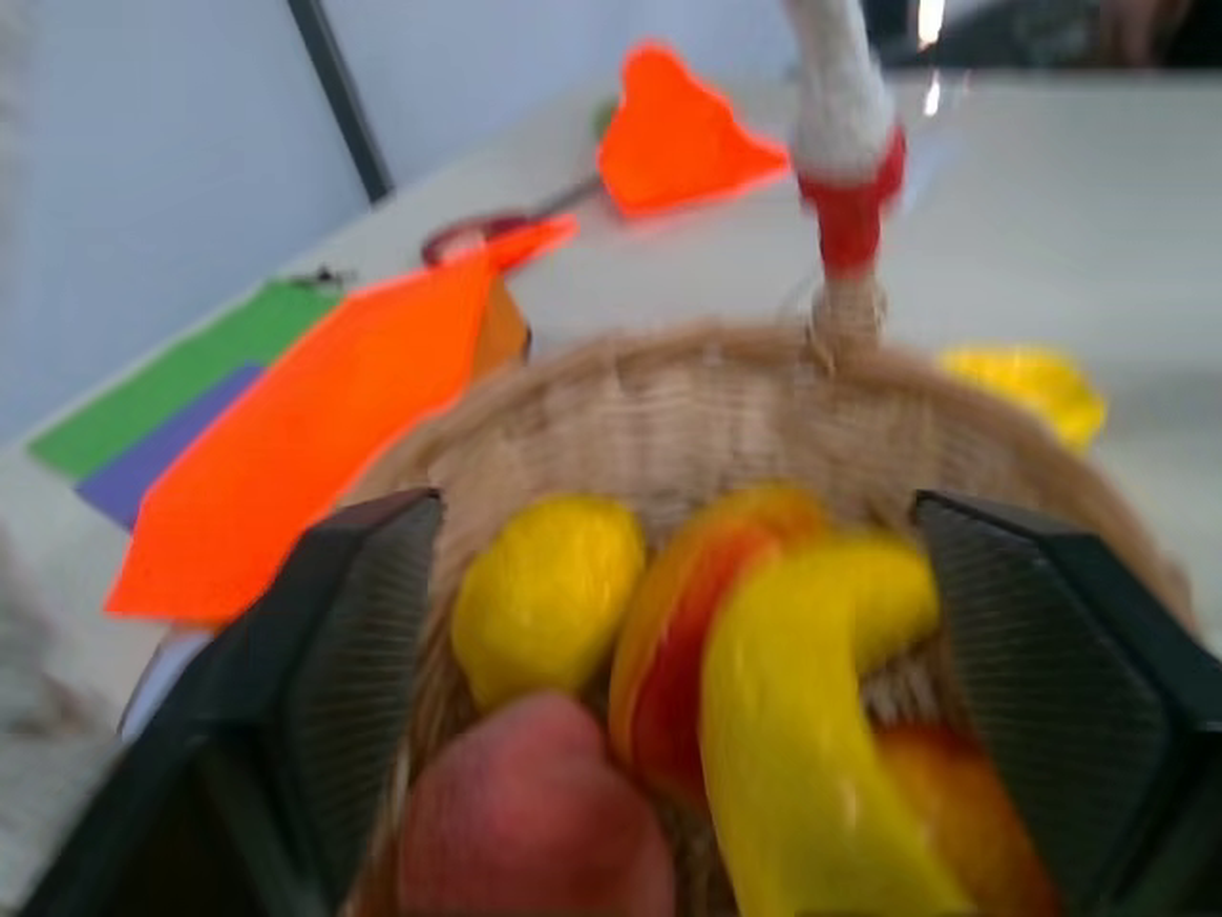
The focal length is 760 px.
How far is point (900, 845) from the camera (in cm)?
11.3
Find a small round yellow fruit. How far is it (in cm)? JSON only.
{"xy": [547, 598], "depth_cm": 22.8}
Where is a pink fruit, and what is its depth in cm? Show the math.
Pixel: (535, 812)
Endpoints: (409, 806), (652, 806)
Size in pixels = 652 - 409 = 243 px
Actual size ≈ 5.9 cm
Depth = focal length · actual size / size in pixels = 760 · 5.9 / 243 = 18.5 cm
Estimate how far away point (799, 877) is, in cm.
11.9
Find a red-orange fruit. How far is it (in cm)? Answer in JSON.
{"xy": [674, 631], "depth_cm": 20.0}
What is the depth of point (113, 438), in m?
0.460
